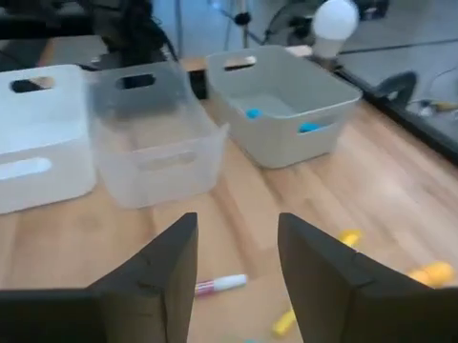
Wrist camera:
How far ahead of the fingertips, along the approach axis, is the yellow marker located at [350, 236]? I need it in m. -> 0.167
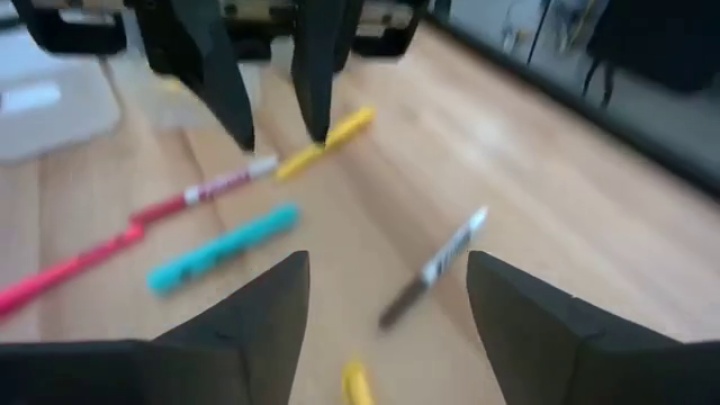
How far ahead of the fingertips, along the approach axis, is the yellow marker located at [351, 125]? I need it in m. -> 0.294
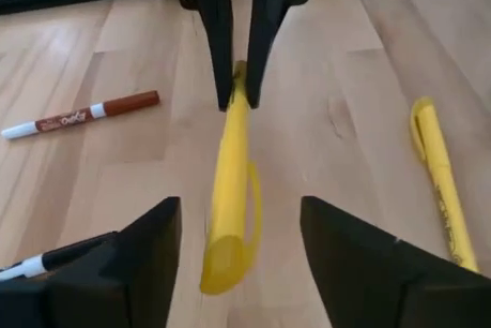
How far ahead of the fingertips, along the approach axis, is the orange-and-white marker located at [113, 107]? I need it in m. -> 0.188
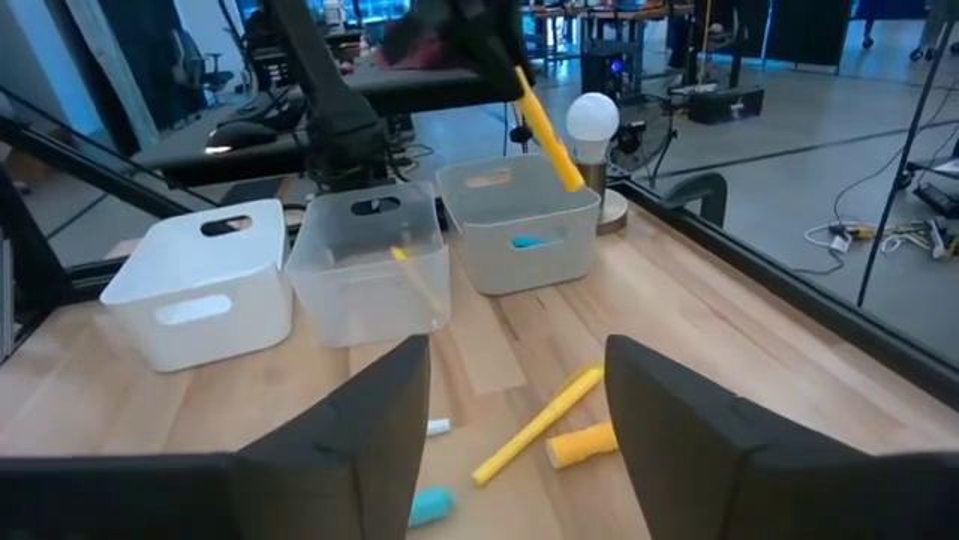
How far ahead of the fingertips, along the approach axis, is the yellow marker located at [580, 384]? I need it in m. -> 0.210
